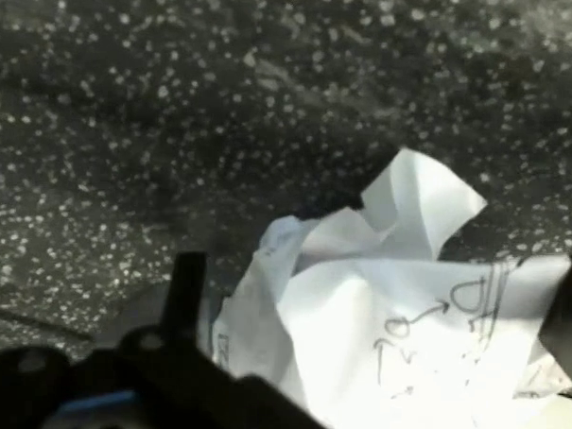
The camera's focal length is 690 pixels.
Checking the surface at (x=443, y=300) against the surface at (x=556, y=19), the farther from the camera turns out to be the surface at (x=443, y=300).
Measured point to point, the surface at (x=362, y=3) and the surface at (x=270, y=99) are 3.0 centimetres apart.
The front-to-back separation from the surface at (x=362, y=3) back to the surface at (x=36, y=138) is 3.5 centimetres.
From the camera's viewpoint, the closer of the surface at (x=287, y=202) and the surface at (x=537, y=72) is the surface at (x=537, y=72).
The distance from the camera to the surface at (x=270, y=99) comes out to 14.6 centimetres.
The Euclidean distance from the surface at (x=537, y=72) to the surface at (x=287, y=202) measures 6.6 centimetres.
